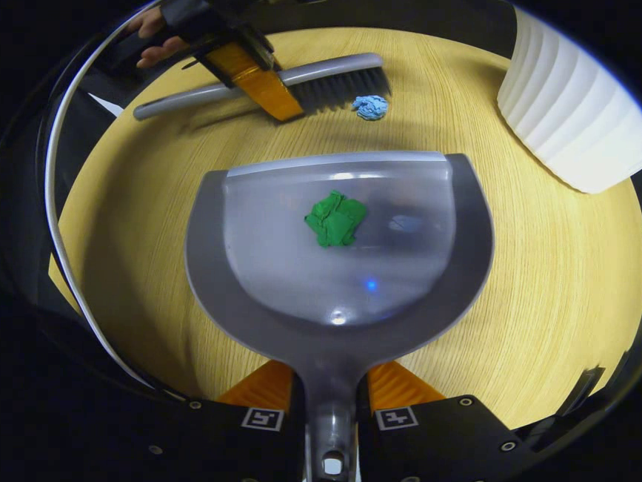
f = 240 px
Q: What's the distance to pixel <286, 435> from the camera position?
A: 5.1 centimeters
Q: Range to pixel <405, 159>?
A: 17.5 centimeters
Q: depth of pixel <431, 377>
A: 13.8 centimeters
Q: Pixel <424, 187> nearer to the lens than pixel <430, 399>? True or false?
A: false
Q: So how far away from us is pixel <413, 160> in this picture?
A: 17.4 centimeters
Q: how far apart pixel <431, 377> and pixel <405, 159>
A: 18.7 centimeters
Q: what is distance of pixel <421, 403> to the camera
A: 6.4 centimeters
Q: What's the length of the vector from pixel <421, 403> to pixel <286, 435>?
A: 5.0 centimeters
